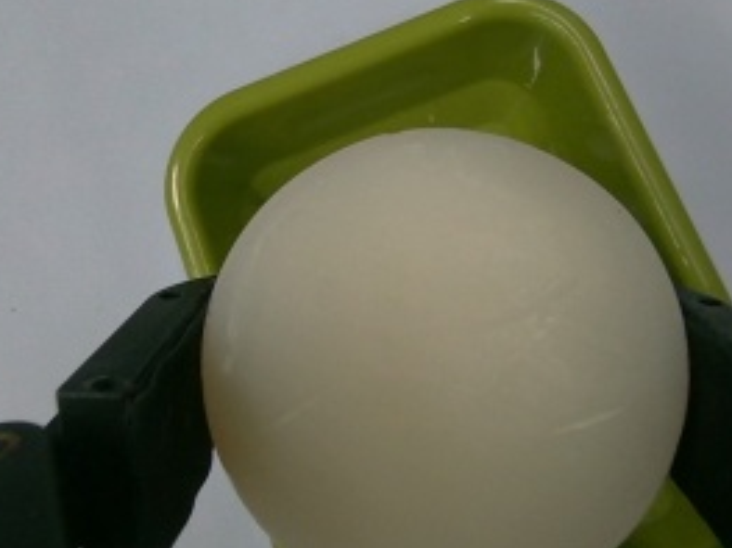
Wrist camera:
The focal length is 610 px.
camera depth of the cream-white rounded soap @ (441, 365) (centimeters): 7.2
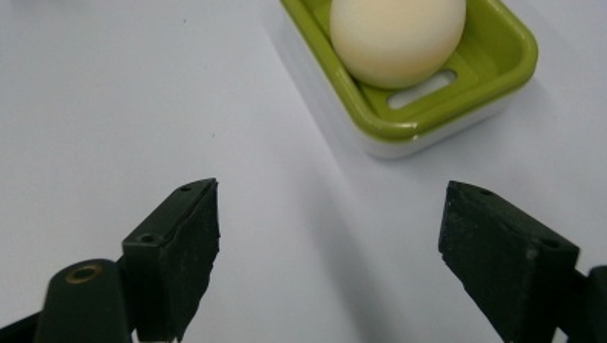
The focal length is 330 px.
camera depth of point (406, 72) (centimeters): 16.6
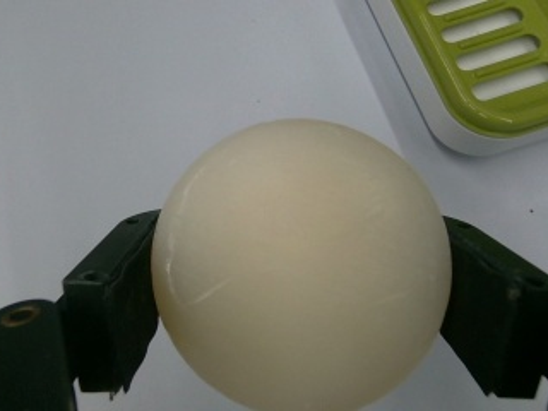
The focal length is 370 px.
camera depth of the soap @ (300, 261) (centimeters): 7.5
